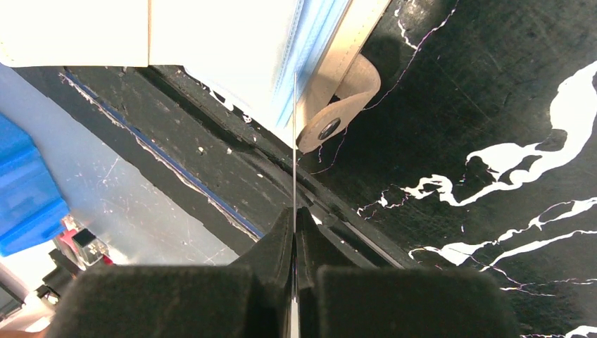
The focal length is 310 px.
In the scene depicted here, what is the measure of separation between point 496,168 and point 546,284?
0.069 meters

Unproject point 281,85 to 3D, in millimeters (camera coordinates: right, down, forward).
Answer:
(-8, -39, 138)

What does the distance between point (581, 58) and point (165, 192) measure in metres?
0.300

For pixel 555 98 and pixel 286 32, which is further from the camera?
pixel 286 32

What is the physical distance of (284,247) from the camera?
0.092 metres

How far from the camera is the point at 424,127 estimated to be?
12.8cm

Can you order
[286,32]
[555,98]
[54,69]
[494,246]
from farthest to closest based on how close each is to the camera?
1. [54,69]
2. [494,246]
3. [286,32]
4. [555,98]

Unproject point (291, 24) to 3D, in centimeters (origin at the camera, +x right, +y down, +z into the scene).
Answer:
(-0.3, -5.7, 11.8)

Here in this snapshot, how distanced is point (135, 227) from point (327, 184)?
1.131ft

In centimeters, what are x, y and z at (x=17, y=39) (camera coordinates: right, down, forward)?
(-11.3, -5.4, 12.2)

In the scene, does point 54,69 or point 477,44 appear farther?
point 54,69

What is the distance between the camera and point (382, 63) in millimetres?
121

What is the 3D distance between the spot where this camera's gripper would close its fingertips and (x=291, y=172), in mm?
46

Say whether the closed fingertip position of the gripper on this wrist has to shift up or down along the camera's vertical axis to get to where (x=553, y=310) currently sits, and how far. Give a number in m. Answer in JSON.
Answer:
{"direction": "down", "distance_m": 0.049}

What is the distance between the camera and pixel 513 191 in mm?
125

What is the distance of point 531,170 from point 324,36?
94 millimetres

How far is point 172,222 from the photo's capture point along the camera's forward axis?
1.091 feet

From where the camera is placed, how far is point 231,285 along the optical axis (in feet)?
0.107

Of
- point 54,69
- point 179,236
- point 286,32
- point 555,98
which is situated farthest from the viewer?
point 179,236

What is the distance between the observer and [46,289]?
766 mm

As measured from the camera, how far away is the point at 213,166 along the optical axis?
231mm

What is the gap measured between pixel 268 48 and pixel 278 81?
0.58 inches

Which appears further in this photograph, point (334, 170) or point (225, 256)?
point (225, 256)

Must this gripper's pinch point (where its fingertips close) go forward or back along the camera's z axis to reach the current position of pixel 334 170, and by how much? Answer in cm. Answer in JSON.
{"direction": "forward", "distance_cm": 1.9}

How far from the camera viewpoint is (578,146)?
104 mm

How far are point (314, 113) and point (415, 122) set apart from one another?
0.044m

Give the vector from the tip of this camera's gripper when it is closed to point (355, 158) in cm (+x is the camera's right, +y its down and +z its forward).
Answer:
(3.1, -2.6, 0.6)
